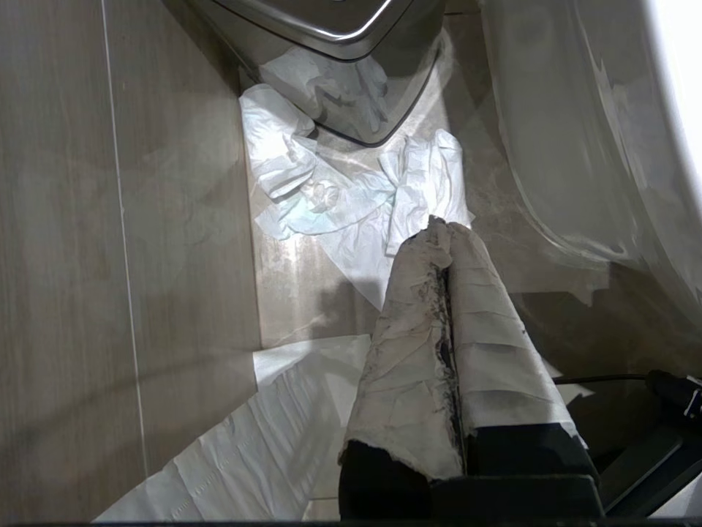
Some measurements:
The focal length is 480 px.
**Estimate the real-world distance between the spot at pixel (x=514, y=95) and the spot at pixel (x=289, y=210).
[A] 7 inches
[B] 12 inches**
B

**Estimate the real-world distance between the spot at pixel (x=605, y=437) and the spot at pixel (x=264, y=322).
[A] 9 inches
[B] 4 inches
[C] 2 inches
[D] 18 inches**
D

**Estimate the real-world distance between the spot at pixel (x=88, y=314) and the spot at pixel (x=646, y=36).
[A] 7 inches
[B] 19 inches
[C] 9 inches
[D] 13 inches**
D

**Estimate the distance between the camera and the spot at pixel (x=15, y=415).
[A] 14 inches
[B] 10 inches
[C] 20 inches
[D] 7 inches**
B

**Looking at this photo, what's the depth of the spot at pixel (x=264, y=322)?
[A] 13 inches
[B] 46 inches
[C] 24 inches**
C

**Of the spot at pixel (x=646, y=36) and the spot at pixel (x=88, y=314), which has the smaller depth?
[A] the spot at pixel (x=646, y=36)
[B] the spot at pixel (x=88, y=314)**
A

**What is the distance between the camera and the spot at pixel (x=605, y=437)?
[A] 46 inches
[B] 22 inches**
B

